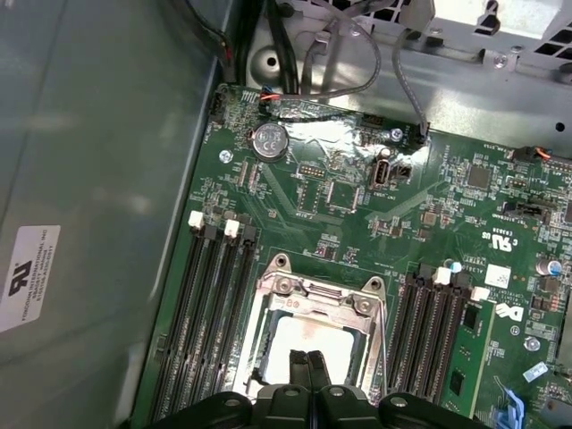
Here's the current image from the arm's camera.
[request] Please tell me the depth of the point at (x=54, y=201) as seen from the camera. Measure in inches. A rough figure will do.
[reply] 4 in
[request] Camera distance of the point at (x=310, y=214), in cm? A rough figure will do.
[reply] 21 cm
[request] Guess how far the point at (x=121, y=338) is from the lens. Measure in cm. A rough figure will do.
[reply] 17 cm
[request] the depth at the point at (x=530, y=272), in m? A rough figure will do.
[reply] 0.20 m
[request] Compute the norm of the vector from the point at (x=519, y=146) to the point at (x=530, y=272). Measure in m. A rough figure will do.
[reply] 0.08 m
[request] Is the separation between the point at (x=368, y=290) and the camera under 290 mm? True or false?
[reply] true
